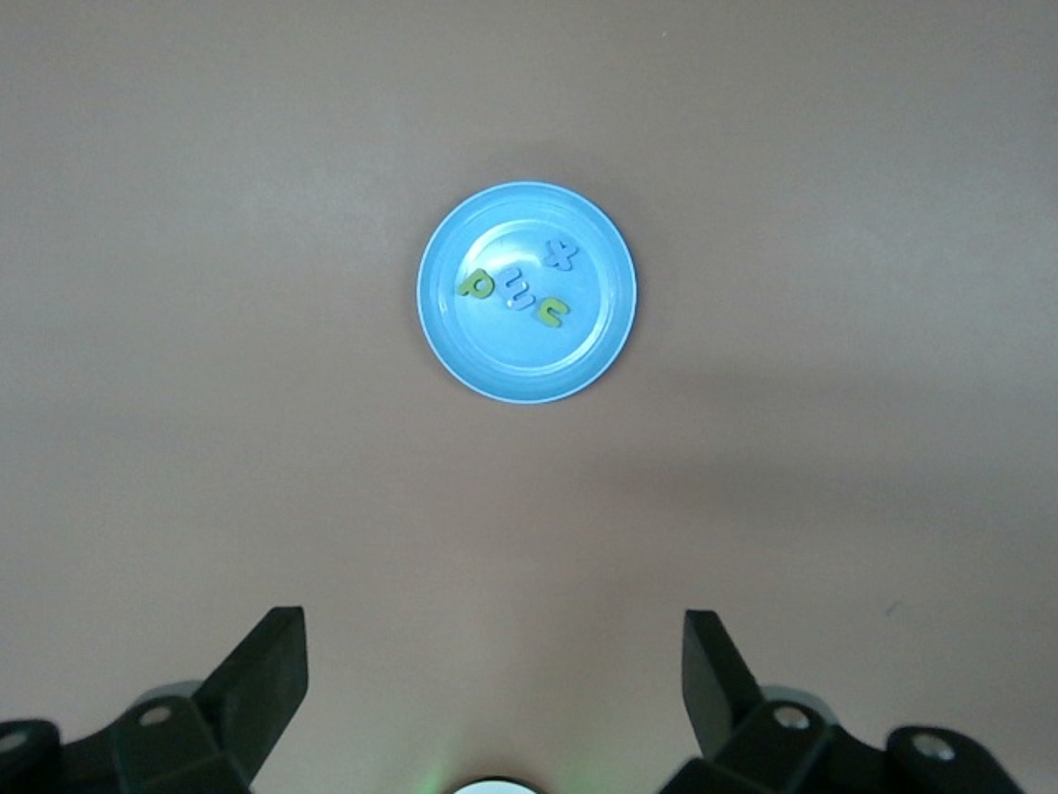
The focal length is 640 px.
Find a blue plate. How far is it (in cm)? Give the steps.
Pixel: (526, 273)
Opposite edges: (527, 182), (527, 402)
Apparent span = 402 - 182 = 220 px
Real span ≈ 19.8 cm
Depth = focal length · real span / apparent span = 640 · 19.8 / 220 = 57.6 cm
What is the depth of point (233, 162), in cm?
58.6
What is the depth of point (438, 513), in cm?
64.3
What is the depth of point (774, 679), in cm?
66.6
